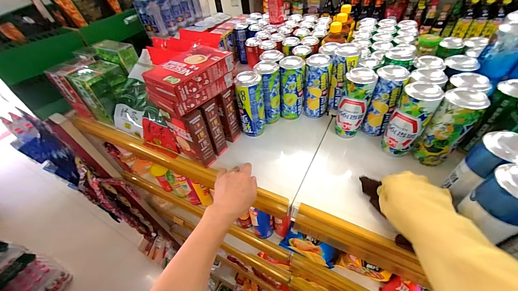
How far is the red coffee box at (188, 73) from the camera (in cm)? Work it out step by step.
Edge pixels: (150, 87), (230, 52)
Physical size: about 17.6 cm
Size in the image = sqrt((230 - 150)^2 + (87 - 52)^2) = 87 px
Focal length: about 220 px
Distance = focal length * physical size / size in the image = 220 * 17.6 / 87 = 44.5 cm
